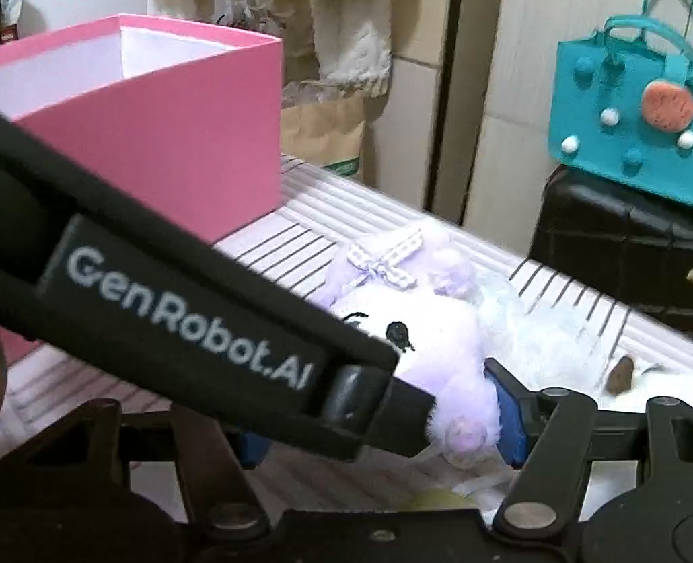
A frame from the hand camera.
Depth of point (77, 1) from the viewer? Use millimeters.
Approximately 1100 millimeters
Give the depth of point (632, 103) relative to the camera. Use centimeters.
Approximately 60.0 centimeters
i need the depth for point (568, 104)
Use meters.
Approximately 0.664 meters
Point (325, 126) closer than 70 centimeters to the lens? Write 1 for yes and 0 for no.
0
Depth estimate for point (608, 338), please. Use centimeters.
Approximately 24.2 centimeters
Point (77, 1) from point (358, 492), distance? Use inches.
Approximately 58.2 inches
